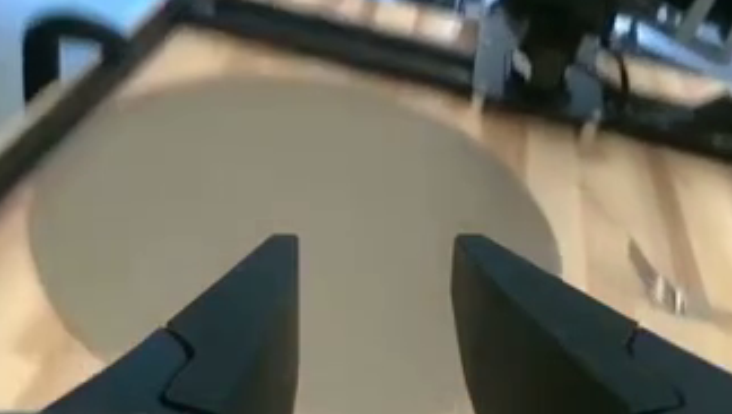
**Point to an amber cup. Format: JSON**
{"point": null}

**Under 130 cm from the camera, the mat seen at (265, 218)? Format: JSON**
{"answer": true}

